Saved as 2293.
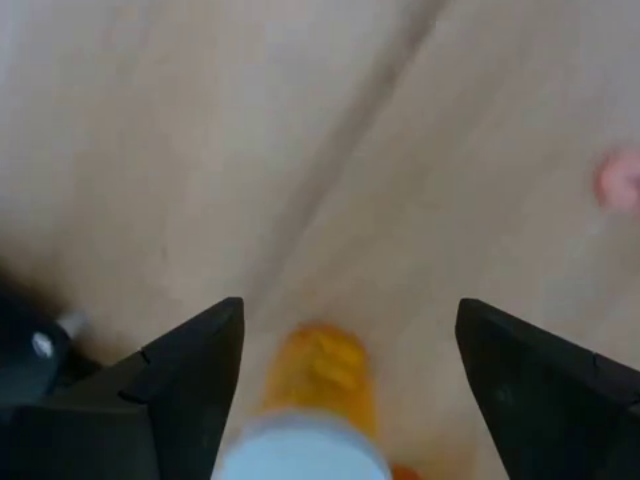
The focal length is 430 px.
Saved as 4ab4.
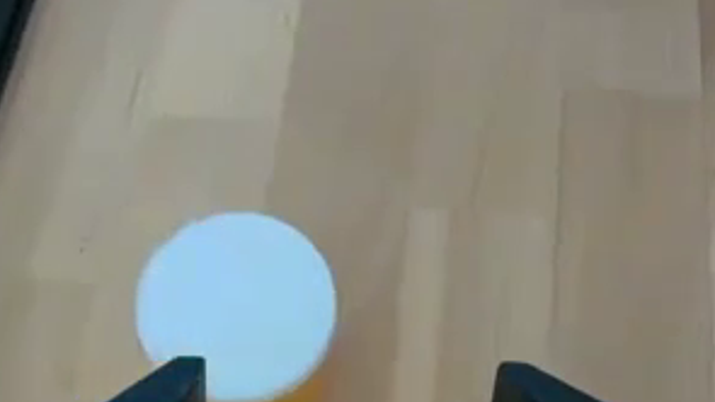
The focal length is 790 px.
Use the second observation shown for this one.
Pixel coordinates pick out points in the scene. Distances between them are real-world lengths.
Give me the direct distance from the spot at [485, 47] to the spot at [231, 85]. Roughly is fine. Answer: 9 cm
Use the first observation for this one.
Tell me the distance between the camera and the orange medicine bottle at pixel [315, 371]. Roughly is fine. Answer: 14 cm
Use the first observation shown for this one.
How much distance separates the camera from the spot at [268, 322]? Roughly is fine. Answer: 17 cm
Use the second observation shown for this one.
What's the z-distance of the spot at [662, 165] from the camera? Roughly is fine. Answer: 27 cm
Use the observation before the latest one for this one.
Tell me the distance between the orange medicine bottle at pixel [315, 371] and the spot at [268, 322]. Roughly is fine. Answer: 3 cm
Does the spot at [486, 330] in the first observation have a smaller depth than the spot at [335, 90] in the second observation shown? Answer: yes
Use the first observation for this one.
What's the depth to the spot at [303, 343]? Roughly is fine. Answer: 16 cm
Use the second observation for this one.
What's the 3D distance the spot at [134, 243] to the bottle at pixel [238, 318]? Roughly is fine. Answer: 9 cm
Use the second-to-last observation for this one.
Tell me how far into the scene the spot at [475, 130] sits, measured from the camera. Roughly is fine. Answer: 14 cm
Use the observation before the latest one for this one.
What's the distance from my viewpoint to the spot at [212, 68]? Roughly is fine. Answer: 19 cm
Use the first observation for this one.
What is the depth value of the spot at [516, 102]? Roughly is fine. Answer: 14 cm
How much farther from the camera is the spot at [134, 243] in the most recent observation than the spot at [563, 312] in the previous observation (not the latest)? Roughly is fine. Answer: 9 cm
